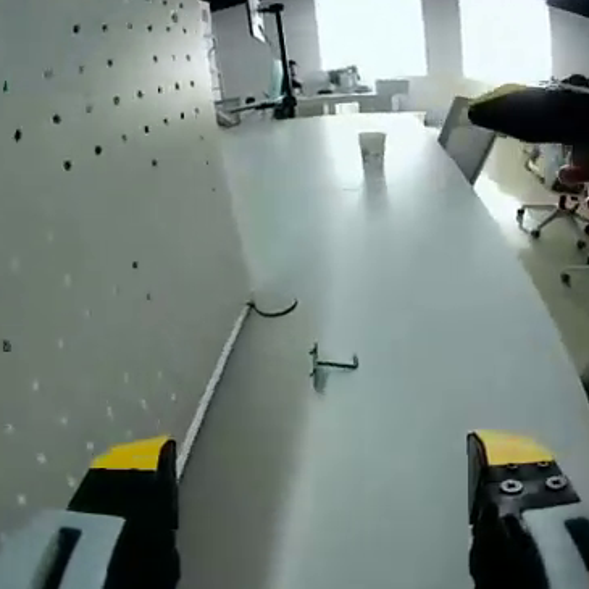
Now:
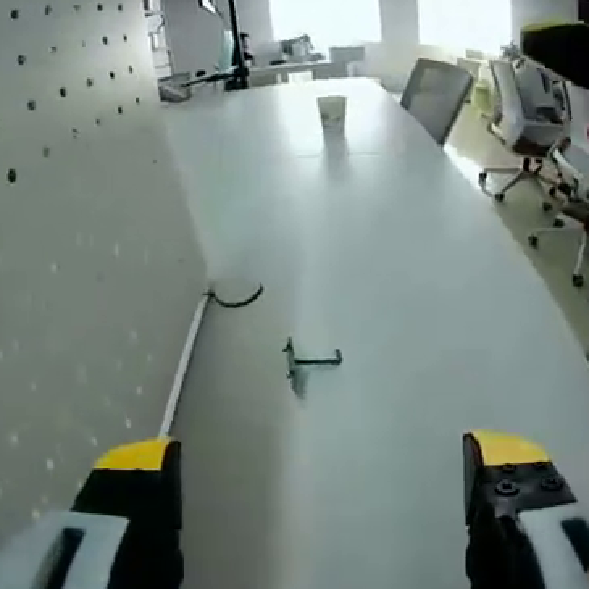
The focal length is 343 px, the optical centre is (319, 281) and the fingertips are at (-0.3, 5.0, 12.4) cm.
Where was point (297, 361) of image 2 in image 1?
[319, 363]
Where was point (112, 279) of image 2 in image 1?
[152, 283]
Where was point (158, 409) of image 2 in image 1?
[190, 409]
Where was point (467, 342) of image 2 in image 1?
[472, 359]
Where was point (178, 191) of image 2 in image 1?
[232, 212]
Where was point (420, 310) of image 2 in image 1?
[434, 329]
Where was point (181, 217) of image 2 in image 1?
[233, 234]
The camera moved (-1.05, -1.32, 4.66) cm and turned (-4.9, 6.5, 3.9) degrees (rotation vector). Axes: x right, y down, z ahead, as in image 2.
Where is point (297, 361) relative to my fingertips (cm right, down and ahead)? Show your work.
In image 1: (319, 363)
Lens distortion: small
With the camera's turn undone = (319, 363) rotated by (4.9, -6.5, -3.9) degrees = (285, 334)
Disparity in y = 334 − 361 = -27 px
Pixels from centre = 334 − 281 = 53 px
Depth = (focal length × move down − pixels from centre × move ahead) ÷ disparity = (343 × (-1.32) − 53 × 4.66) ÷ (-27) = (-452.76 − 246.98) ÷ (-27) = -699.74 ÷ (-27) = 25.9 cm
Right of the camera ≈ -1.7 cm
Down from the camera ≈ 6.2 cm
From the fingertips = (right, down, depth) − fingertips = (-1.7, 6.2, 25.9) − (-0.3, 5.0, 12.4) = (-1.4, 1.2, 13.5) cm
Between the fingers? no
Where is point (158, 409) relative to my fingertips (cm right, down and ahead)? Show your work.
In image 1: (190, 409)
Lens distortion: too large to triangulate
Depth ≈ 22.0 cm
Right of the camera ≈ -11.8 cm
Down from the camera ≈ 9.4 cm
From the fingertips = (right, down, depth) − fingertips = (-11.8, 9.4, 22.0) − (-0.3, 5.0, 12.4) = (-11.5, 4.4, 9.6) cm
Between the fingers? no
